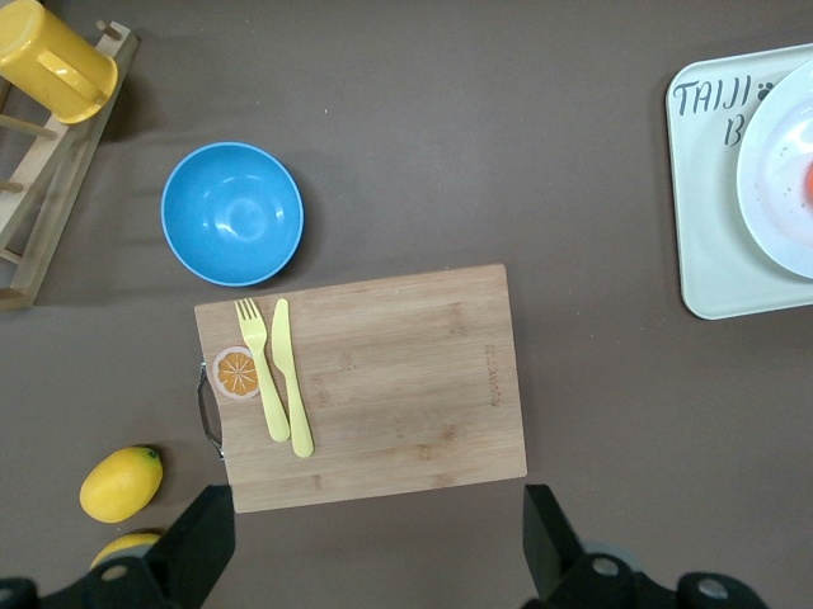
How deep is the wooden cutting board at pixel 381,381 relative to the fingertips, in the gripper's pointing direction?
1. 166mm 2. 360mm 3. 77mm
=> 2.
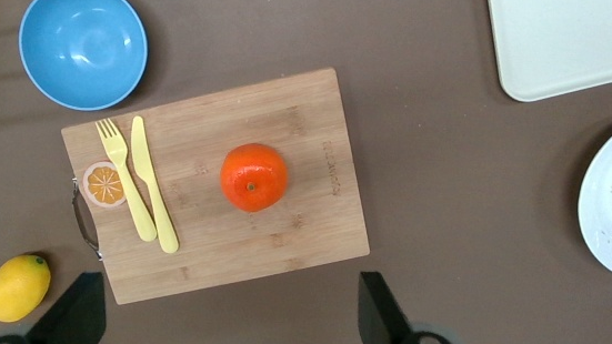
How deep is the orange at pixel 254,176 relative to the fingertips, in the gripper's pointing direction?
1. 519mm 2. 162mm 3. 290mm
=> 3.
